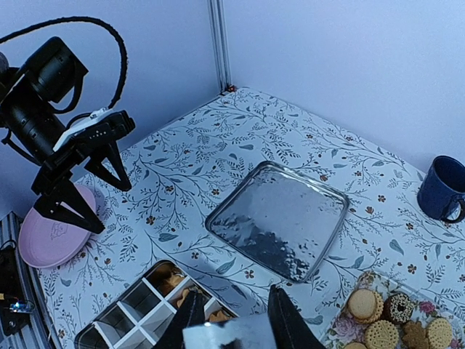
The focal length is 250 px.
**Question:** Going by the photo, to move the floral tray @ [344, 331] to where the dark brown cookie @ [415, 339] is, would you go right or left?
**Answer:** right

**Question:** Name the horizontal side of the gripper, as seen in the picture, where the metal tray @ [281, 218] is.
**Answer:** right

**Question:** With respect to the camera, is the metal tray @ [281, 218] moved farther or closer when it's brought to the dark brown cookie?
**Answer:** closer

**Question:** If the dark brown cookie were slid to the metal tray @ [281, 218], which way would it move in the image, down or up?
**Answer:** up

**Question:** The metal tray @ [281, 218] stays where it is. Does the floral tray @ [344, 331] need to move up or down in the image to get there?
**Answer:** up

